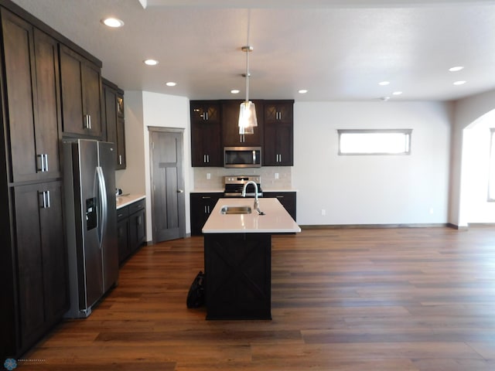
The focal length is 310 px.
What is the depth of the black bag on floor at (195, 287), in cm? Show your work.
Edges: (199, 271), (199, 308)
Physical size ≈ 36.7 cm
Size in the image = 308 - 271 = 37 px
Distance from the camera = focal length * physical size / size in the image = 310 * 36.7 / 37 = 307.5 cm
